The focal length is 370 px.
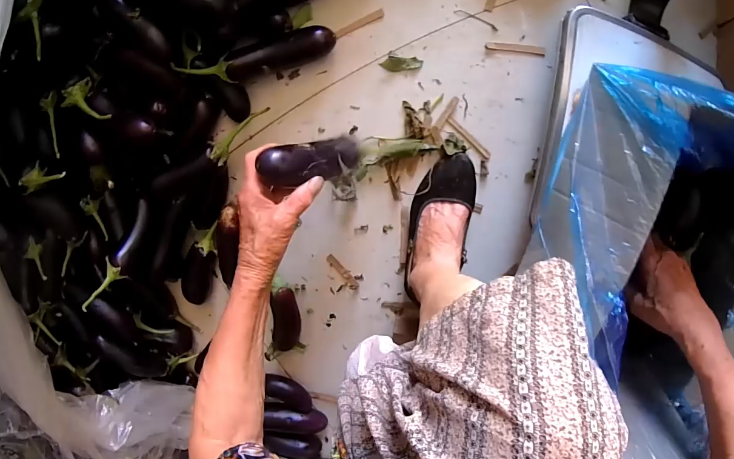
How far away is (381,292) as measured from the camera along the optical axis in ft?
2.057

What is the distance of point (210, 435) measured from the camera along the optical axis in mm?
317

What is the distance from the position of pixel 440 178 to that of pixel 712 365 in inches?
16.54

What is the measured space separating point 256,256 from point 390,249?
0.904 feet

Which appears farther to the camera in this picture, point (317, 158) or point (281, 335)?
point (281, 335)

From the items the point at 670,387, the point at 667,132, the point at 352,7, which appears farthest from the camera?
the point at 352,7

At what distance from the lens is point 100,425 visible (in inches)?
17.50

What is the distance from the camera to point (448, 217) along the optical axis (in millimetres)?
520

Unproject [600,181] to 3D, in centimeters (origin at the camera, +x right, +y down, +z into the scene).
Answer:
(19.4, -4.7, 26.8)

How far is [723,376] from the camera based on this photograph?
7.43 inches

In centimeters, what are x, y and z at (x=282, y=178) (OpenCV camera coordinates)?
(-8.8, -5.4, 37.9)

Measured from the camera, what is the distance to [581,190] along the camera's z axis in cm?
26.4

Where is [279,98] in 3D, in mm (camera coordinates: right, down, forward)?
(-139, -212, 559)

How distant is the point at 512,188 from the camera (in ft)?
1.786

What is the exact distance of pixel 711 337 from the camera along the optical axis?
0.689 ft

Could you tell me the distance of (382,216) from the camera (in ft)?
1.934

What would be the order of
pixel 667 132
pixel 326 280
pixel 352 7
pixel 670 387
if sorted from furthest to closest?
pixel 326 280 → pixel 352 7 → pixel 670 387 → pixel 667 132

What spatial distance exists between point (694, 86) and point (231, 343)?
50.3 cm

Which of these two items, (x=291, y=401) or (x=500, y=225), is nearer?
(x=500, y=225)

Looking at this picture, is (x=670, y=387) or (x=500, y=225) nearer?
(x=670, y=387)

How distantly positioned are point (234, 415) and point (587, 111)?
446mm

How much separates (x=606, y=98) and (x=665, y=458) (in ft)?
1.101

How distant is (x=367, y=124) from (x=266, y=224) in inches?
9.98
